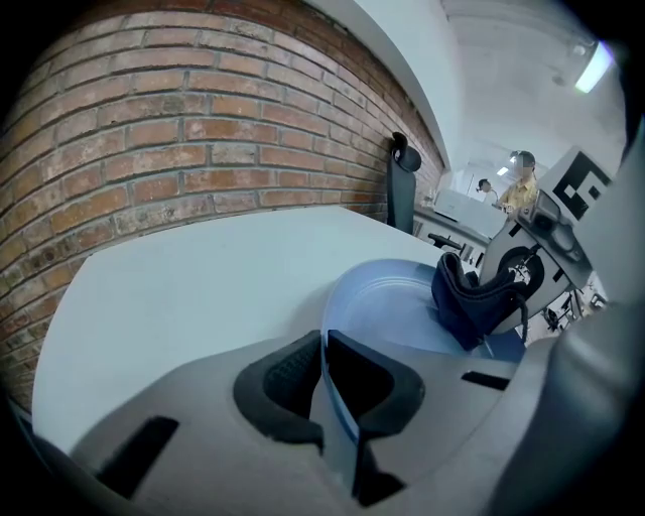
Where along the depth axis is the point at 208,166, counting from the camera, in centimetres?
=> roughly 27 cm
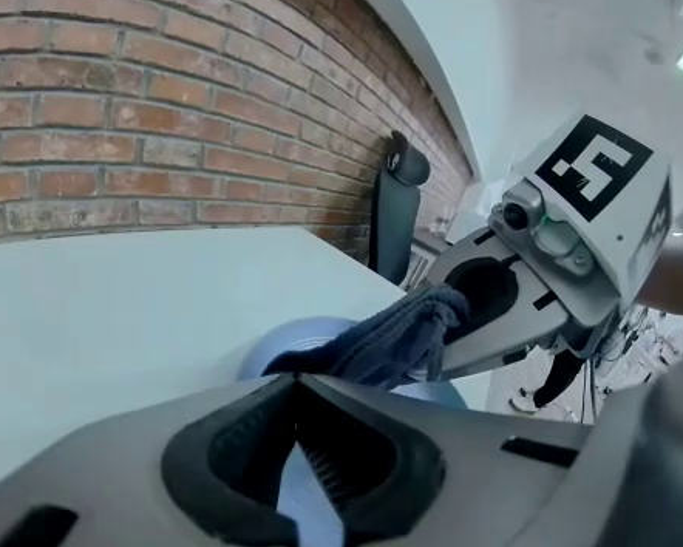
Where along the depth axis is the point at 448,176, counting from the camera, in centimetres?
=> roughly 177 cm
